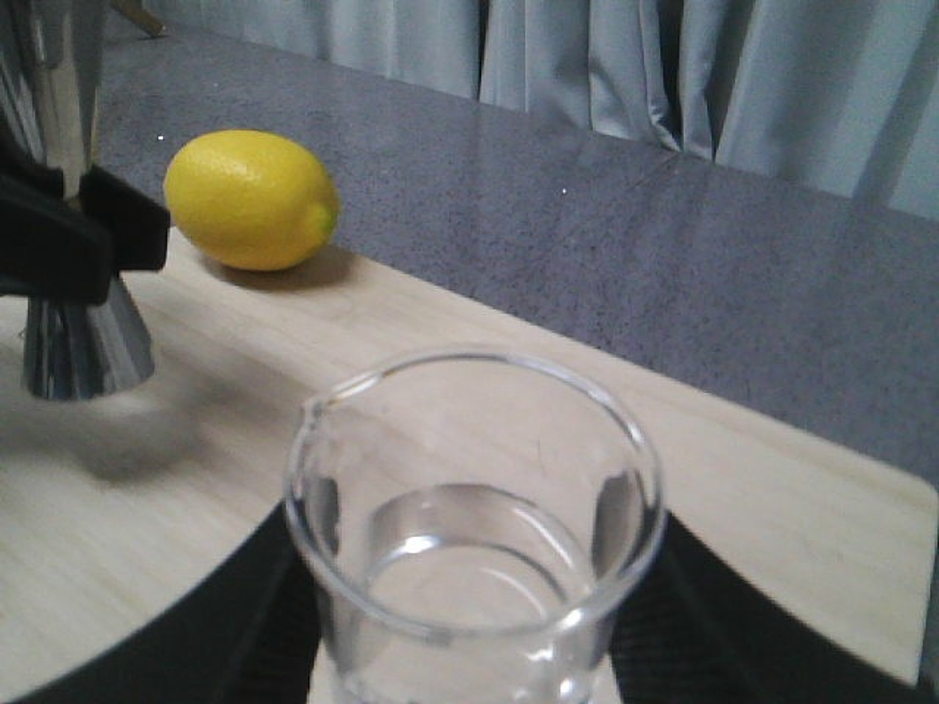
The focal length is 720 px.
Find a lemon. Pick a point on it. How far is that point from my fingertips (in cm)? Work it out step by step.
Where the fingertips would meet: pixel (479, 531), depth ~ 11.7 cm
Lemon: pixel (253, 197), depth ~ 31.7 cm
Ahead = object depth - fingertip depth = 31.7 - 11.7 = 20.0 cm
Right of the fingertips ~ -9.8 cm
Down from the fingertips ~ -9.3 cm
Straight-line distance = sqrt(ahead**2 + right**2 + down**2) = sqrt(20.0**2 + (-9.8)**2 + (-9.3)**2) = 24.1 cm
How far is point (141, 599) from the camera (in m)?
0.204
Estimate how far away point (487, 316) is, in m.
0.337
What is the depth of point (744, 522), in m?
0.242
